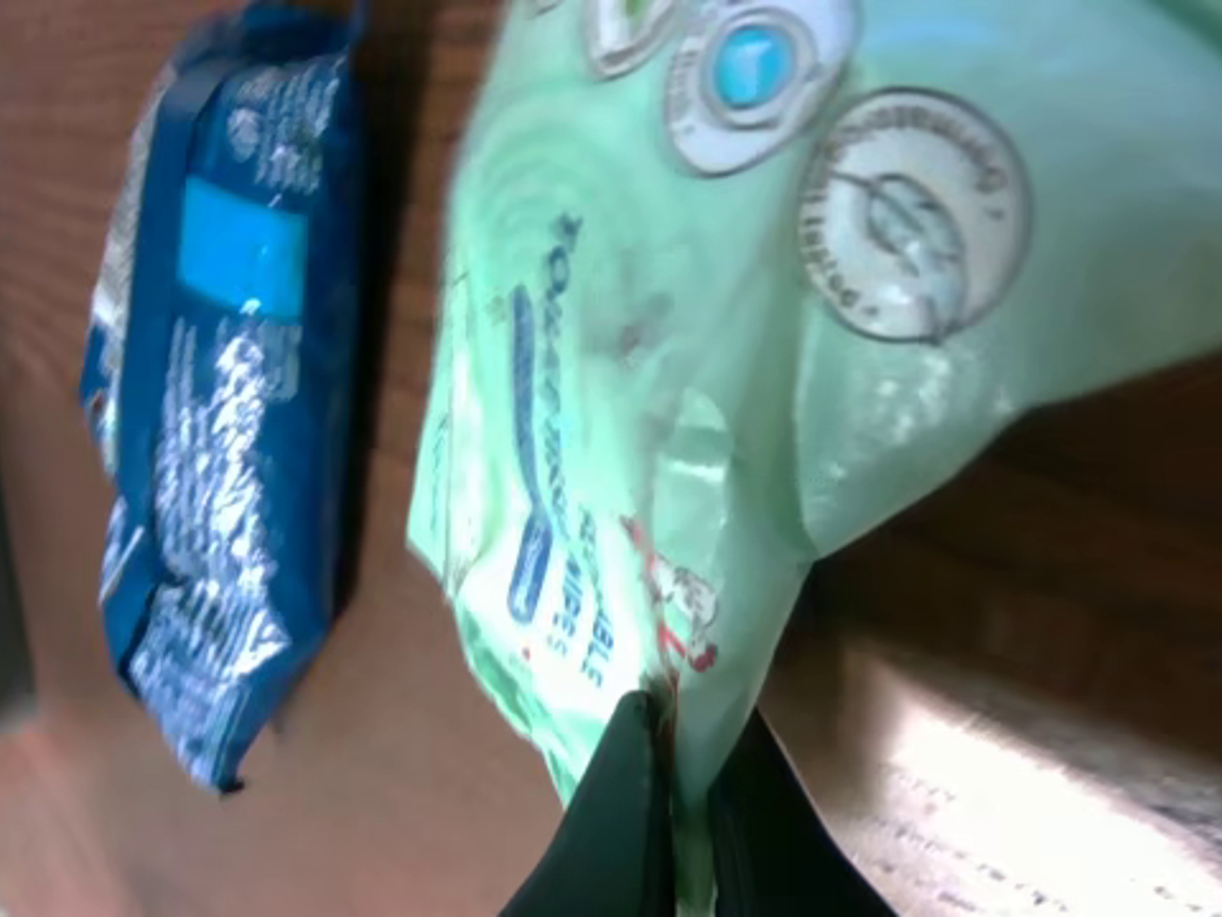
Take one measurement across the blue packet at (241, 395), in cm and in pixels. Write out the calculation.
Physical size ~ 5.2 cm
Edge pixels: (82, 383), (351, 404)
Size in the image = sqrt((351 - 82)**2 + (404 - 383)**2) = 270 px
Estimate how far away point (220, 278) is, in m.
0.13
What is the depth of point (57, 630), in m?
0.35
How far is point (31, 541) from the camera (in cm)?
34.8
